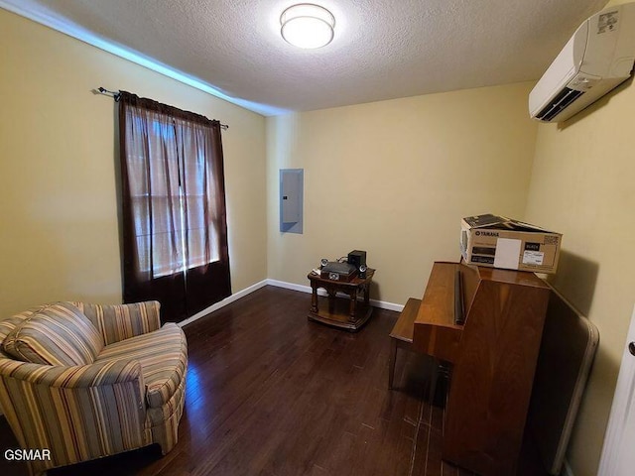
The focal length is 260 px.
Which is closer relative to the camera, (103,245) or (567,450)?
(567,450)

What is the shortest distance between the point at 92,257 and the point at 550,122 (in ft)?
12.0

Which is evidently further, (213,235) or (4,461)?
(213,235)

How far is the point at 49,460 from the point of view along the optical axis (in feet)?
4.24

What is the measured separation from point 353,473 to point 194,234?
2.47 meters

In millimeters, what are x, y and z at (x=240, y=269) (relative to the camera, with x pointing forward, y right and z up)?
(3627, -1057, -430)

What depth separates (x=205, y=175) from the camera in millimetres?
2887

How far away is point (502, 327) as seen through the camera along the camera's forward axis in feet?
4.08

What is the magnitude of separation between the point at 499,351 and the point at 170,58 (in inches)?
118

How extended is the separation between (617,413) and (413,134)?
2654 millimetres

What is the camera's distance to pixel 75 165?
6.38 feet

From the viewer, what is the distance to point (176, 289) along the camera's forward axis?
8.82 feet

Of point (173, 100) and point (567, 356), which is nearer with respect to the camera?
point (567, 356)

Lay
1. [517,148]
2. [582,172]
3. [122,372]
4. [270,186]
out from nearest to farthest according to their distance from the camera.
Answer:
1. [122,372]
2. [582,172]
3. [517,148]
4. [270,186]

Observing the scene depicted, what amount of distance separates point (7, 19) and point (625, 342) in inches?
142

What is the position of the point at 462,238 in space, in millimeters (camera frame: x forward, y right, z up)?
(1811, 998, -3)

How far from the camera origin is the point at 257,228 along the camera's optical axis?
3.87m

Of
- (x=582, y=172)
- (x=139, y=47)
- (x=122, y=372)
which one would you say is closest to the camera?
(x=122, y=372)

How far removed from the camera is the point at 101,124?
2068mm

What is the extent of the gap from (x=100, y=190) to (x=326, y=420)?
241 centimetres

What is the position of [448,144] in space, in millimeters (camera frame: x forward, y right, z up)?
(2807, 1399, 998)

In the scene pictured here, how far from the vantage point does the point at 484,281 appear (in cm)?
123

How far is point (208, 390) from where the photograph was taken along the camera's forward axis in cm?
197
